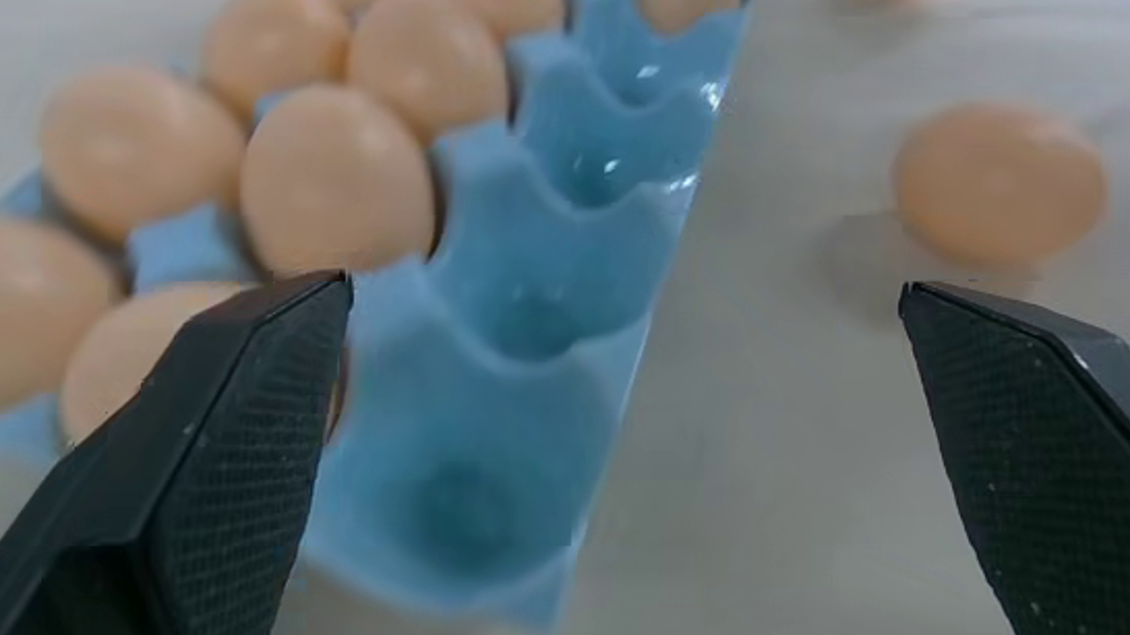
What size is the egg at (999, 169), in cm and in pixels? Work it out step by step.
Actual size ≈ 3.9 cm
Endpoints: (999, 104), (999, 267)
Size in pixels = 267 − 104 = 163 px
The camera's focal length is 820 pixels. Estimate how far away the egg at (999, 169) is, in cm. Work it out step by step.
Distance = focal length × actual size / size in pixels = 820 × 3.9 / 163 = 19.6 cm
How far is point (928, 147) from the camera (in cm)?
19.6
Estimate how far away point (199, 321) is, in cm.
7.8
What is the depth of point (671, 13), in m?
0.257
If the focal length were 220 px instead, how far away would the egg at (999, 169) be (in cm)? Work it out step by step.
Distance = focal length × actual size / size in pixels = 220 × 3.9 / 163 = 5.3 cm
